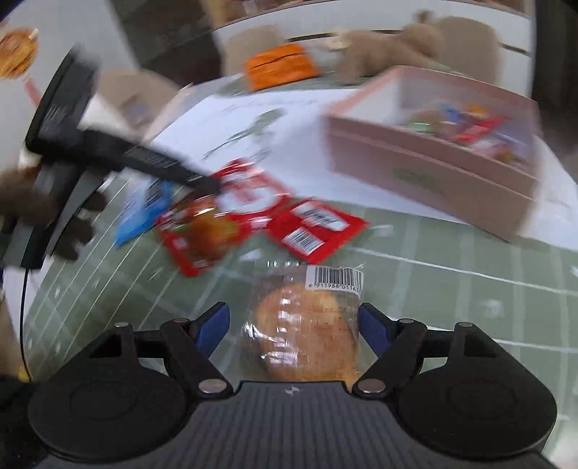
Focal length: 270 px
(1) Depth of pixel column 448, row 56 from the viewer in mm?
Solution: 611 mm.
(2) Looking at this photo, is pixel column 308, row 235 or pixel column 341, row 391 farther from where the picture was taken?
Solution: Pixel column 308, row 235.
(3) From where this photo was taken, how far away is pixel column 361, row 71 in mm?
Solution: 419 mm.
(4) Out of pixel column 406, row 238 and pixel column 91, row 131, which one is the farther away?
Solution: Pixel column 406, row 238.
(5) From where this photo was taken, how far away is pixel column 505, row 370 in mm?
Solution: 49 mm.
